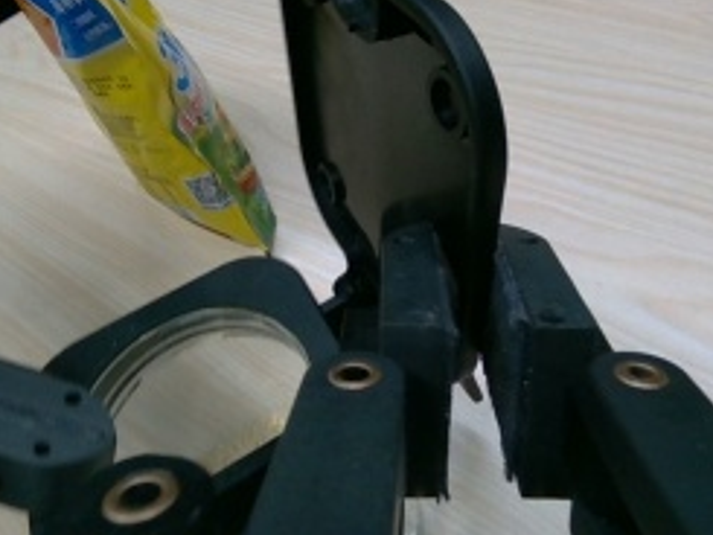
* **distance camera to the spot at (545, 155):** 11.1 inches
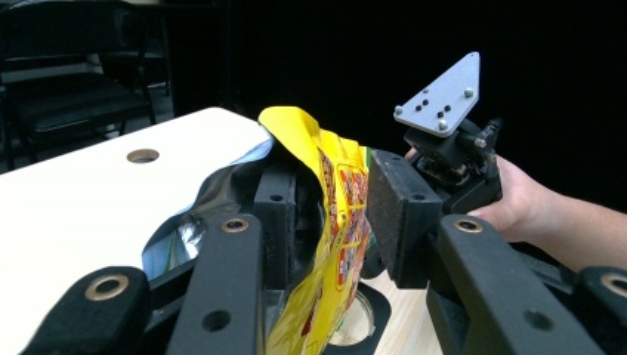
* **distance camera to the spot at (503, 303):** 2.1 inches
